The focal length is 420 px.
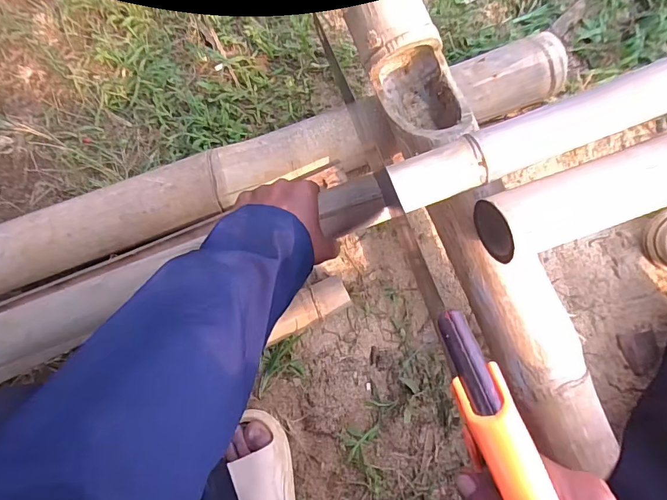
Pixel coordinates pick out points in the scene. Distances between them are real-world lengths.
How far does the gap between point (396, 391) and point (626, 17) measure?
2.280 ft

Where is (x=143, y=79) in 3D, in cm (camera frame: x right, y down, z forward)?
(-28.3, -25.3, 61.5)

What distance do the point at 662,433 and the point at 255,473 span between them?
43.9 centimetres

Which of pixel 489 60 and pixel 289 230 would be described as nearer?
pixel 289 230

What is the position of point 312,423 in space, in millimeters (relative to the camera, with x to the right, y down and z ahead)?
(-30, 236, 576)

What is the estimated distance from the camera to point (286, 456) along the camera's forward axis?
1.805 ft

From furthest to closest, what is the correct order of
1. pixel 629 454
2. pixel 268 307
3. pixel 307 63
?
1. pixel 307 63
2. pixel 629 454
3. pixel 268 307

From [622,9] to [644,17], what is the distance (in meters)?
0.035

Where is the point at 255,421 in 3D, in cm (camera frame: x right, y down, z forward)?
(-10.4, 22.6, 55.3)

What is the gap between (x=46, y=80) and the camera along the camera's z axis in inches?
24.05

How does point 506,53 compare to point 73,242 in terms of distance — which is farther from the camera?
point 506,53

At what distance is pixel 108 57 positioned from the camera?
616 mm

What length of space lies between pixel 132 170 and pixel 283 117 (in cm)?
23.2

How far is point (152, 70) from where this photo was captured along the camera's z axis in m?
0.618

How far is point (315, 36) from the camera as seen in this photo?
634mm

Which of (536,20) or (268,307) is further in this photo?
(536,20)

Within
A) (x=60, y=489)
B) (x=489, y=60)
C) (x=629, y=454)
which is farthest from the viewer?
(x=489, y=60)

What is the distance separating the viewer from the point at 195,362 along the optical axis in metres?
0.250

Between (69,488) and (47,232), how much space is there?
417 mm

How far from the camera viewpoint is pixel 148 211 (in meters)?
0.516

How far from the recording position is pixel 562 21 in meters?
0.693

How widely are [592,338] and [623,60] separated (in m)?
0.431

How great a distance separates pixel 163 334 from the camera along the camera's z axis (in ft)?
0.775
